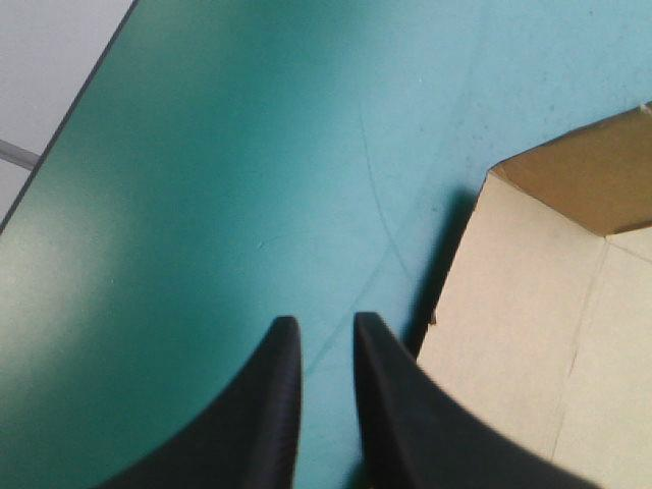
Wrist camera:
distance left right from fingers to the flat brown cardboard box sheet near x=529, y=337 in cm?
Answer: right: 12.6 cm
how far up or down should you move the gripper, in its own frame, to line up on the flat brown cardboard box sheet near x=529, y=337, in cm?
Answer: down: 10.4 cm
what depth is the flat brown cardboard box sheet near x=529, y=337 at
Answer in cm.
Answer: 30.8 cm
